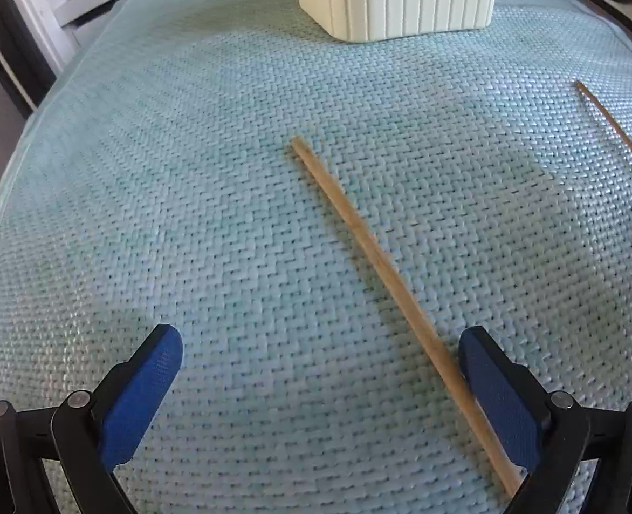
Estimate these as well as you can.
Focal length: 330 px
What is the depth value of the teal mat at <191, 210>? approx. 15.4 cm
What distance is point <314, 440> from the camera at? approx. 10.3 cm
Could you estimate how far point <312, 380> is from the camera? approx. 11.3 cm
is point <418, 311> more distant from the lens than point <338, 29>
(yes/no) no
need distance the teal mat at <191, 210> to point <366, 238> approx. 8.5 cm
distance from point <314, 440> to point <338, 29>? approx. 25.0 cm
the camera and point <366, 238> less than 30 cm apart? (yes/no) yes
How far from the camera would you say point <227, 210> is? approx. 15.1 cm
